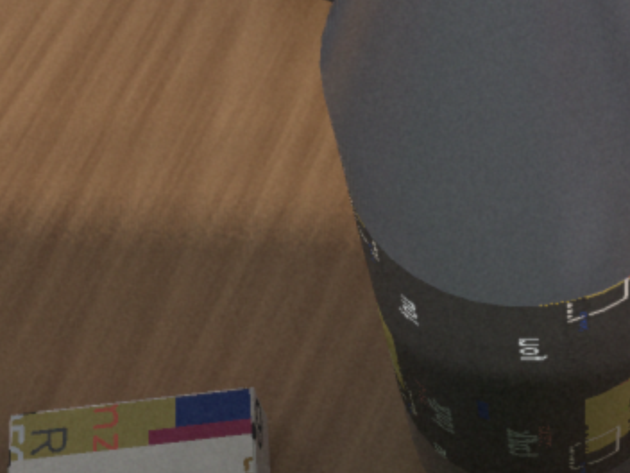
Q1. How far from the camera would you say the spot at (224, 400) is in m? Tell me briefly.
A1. I'd say 0.452 m.

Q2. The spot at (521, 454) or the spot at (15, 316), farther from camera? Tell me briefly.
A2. The spot at (15, 316).

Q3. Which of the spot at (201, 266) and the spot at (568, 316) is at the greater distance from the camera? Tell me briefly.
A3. The spot at (201, 266) lies farther out.

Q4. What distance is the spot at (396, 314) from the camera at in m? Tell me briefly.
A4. Maybe 0.355 m.

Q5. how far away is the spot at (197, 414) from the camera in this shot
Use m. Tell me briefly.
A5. Roughly 0.451 m.

